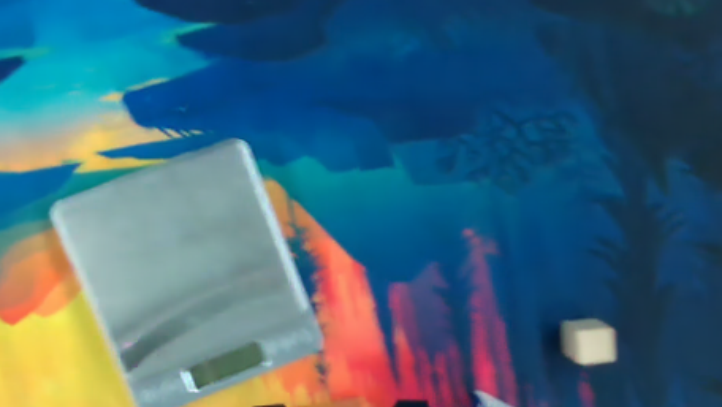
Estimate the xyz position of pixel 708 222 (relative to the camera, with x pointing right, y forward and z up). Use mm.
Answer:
(203, 424, -11)

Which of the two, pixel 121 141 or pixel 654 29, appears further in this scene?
pixel 654 29

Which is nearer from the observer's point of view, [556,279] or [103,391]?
[103,391]

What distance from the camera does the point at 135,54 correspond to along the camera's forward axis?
0.375m

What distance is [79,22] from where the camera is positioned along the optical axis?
37.0 cm

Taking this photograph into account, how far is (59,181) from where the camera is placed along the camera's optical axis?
0.377 meters

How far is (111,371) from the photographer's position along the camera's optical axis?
1.283 feet

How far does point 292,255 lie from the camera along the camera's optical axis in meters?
0.397

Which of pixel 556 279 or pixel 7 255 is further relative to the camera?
pixel 556 279

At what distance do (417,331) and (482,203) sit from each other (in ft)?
0.271

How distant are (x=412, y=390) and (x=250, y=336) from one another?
101 mm

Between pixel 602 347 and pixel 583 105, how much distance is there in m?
0.137

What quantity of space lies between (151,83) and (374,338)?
0.611 feet

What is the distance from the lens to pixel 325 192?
0.395 metres

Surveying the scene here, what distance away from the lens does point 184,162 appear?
1.219ft

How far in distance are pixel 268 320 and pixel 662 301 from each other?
0.233 meters

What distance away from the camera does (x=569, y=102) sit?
406mm

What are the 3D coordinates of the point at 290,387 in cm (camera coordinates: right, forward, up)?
(-4.0, 40.5, -10.5)

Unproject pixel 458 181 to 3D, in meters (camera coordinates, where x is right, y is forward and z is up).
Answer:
(0.055, 0.404, 0.012)

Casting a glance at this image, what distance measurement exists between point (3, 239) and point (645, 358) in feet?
1.217

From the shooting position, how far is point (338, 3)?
0.385 m
